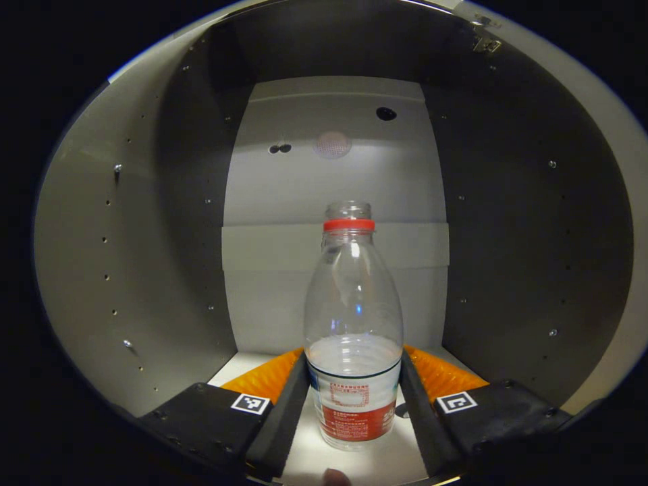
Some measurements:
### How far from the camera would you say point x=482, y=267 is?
It's about 18.4 cm away.

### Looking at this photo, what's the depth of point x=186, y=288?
It's 21.4 cm away.

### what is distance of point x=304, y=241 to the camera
That's 26.6 cm.

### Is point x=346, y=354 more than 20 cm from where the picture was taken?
no

